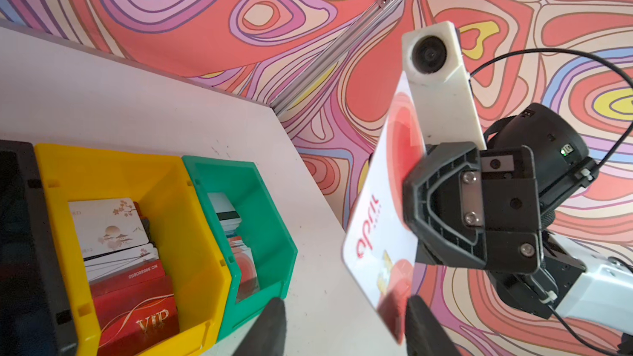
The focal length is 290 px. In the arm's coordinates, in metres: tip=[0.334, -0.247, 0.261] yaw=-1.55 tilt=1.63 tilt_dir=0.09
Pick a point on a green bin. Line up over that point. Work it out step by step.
Green bin: at (230, 177)
Going straight down, the gripper lands at: (342, 317)
Offset right in the picture ~ -0.025 m
Offset up in the picture ~ 0.300 m
Picture right, in the arm's axes = (cos(yaw), sin(yaw)) = (cos(-1.55), sin(-1.55)) = (0.021, -1.000)
Picture up, in the arm's axes = (-sin(yaw), cos(yaw)) = (1.000, 0.021)
Move = offset right * picture right + offset up * picture up = -0.025 * (0.021, -1.000) + 0.300 * (1.000, 0.021) = (0.299, 0.031) m
New position = tip + move = (0.334, -0.247) + (0.299, 0.031) = (0.633, -0.216) m
Length of the move = sqrt(0.299**2 + 0.031**2) = 0.301 m
Lined up to begin with (within 0.02 m)? 0.301 >= 0.02, so no
